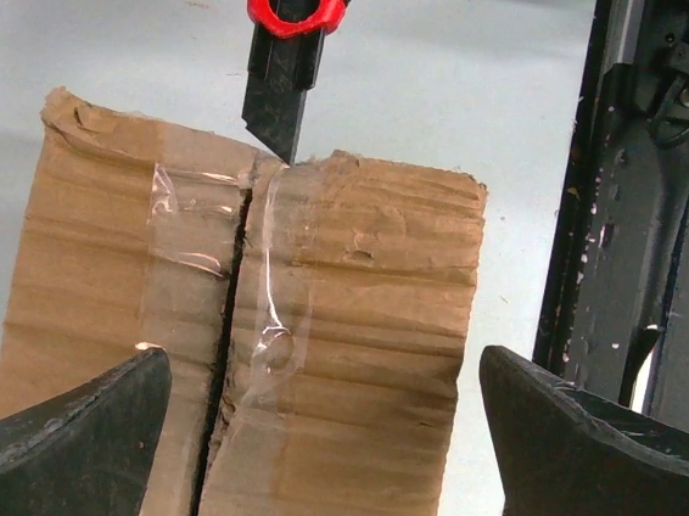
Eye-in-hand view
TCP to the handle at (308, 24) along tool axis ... 0.069 m.
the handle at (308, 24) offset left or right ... 0.004 m to the left.
